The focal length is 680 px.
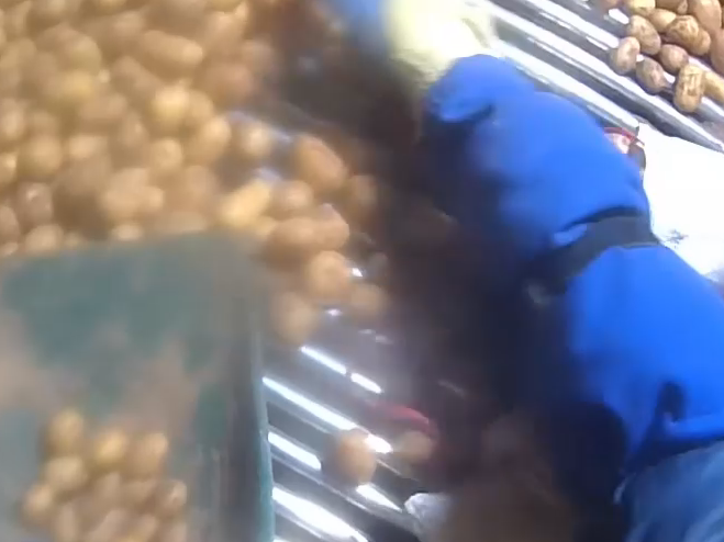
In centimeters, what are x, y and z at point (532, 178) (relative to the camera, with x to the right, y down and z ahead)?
(8.4, -4.4, 32.0)

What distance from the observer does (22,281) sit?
1.121 feet

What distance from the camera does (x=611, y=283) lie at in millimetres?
287

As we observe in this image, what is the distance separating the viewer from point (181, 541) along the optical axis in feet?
1.187

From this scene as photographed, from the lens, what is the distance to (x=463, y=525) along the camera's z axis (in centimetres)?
37.8

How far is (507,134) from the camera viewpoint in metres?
0.333

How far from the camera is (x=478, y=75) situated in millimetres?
360

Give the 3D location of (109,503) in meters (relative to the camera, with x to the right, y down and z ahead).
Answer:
(-0.143, 0.138, 0.360)

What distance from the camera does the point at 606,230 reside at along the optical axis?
1.038 feet

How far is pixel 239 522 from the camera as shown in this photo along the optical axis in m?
0.350

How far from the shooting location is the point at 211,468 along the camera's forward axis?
368mm
